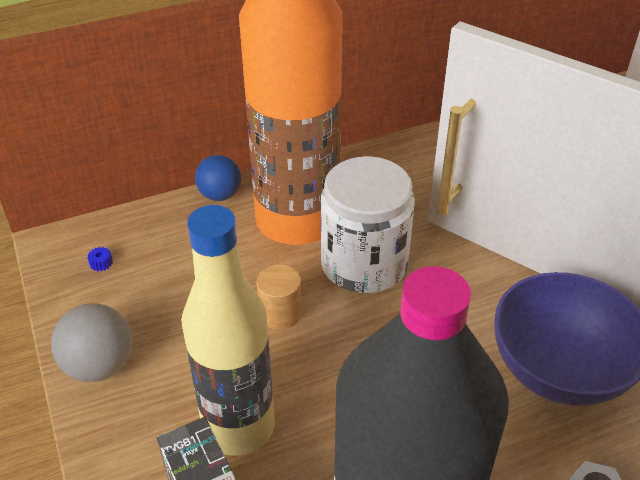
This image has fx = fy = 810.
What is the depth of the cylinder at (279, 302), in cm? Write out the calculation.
Real size ≈ 5.9 cm
Edge pixels: (278, 265), (280, 329)
Size in pixels = sqrt((280 - 278)^2 + (329 - 265)^2) = 64 px
Distance = focal length * real size / size in pixels = 810 * 5.9 / 64 = 74.7 cm
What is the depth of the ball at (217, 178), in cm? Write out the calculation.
Real size ≈ 4.7 cm
Edge pixels: (195, 178), (240, 178)
Size in pixels = 240 - 195 = 45 px
Distance = focal length * real size / size in pixels = 810 * 4.7 / 45 = 84.6 cm
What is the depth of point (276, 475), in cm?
63.5
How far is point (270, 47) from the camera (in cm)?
66.1
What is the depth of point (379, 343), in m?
0.39
